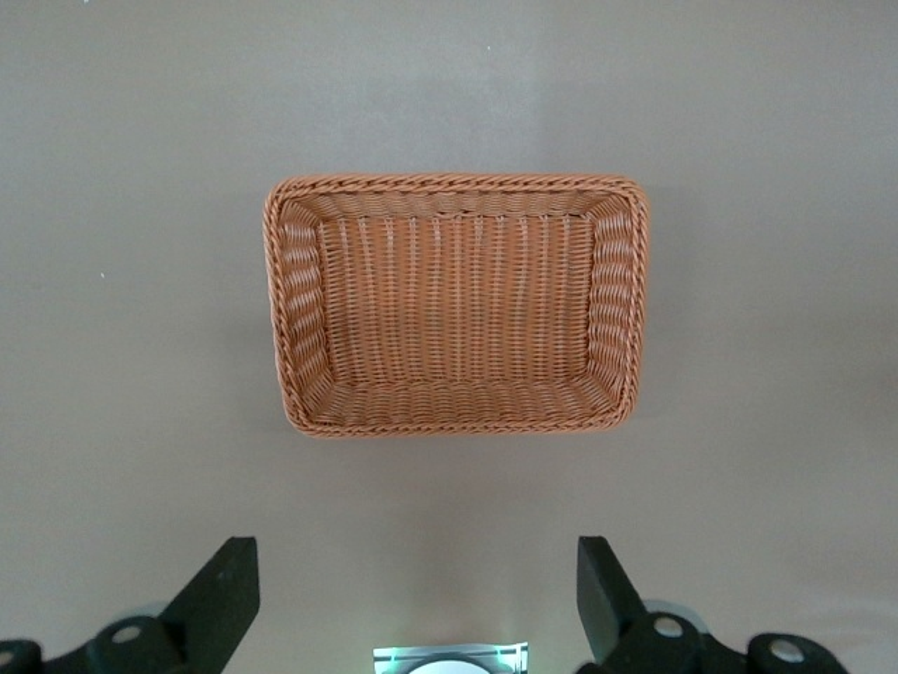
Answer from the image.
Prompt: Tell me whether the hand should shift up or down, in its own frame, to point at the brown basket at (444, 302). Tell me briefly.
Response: Move the gripper up.

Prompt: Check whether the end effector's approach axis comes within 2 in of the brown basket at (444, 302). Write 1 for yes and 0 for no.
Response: 0

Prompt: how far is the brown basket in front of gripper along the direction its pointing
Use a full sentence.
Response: The remaining forward travel before the fingers are even with the brown basket is 15.6 in.

